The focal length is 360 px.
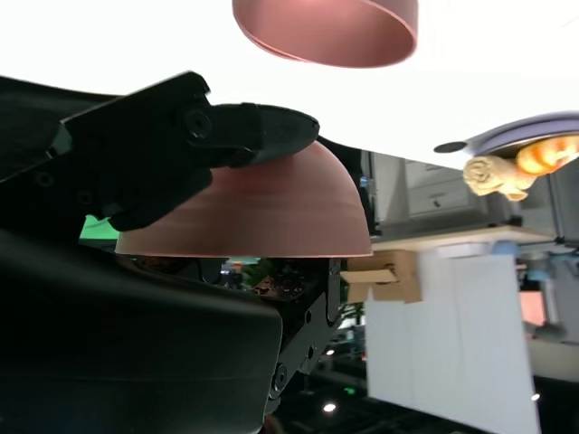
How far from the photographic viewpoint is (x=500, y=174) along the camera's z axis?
0.592m

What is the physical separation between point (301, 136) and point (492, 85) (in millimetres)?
441

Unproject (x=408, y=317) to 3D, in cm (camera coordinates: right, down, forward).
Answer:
(73.0, 61.8, 223.1)

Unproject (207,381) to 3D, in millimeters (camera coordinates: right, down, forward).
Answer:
(-16, 31, 69)

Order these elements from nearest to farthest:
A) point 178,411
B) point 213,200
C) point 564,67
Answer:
point 178,411
point 213,200
point 564,67

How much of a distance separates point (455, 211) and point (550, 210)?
2.069 feet

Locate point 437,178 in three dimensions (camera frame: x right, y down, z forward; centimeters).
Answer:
(73.5, -20.6, 180.0)

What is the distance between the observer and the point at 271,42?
0.911 feet

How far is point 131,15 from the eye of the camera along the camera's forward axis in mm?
312

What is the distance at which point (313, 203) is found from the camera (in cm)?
12.5

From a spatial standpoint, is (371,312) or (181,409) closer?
(181,409)

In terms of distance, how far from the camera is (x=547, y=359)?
271.4cm

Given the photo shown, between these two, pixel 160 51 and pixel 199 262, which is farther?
pixel 160 51

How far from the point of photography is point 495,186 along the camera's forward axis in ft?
1.959

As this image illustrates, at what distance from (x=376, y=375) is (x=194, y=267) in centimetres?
258.4

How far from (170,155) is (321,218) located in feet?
0.196

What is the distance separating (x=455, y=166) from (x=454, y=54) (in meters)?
0.414

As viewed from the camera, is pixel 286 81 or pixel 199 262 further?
pixel 286 81

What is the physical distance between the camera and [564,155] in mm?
571

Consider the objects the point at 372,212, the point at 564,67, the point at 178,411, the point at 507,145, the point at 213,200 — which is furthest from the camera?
the point at 372,212

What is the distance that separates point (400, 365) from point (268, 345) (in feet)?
8.109

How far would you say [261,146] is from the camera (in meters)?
0.101

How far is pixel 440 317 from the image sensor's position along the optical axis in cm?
207.7
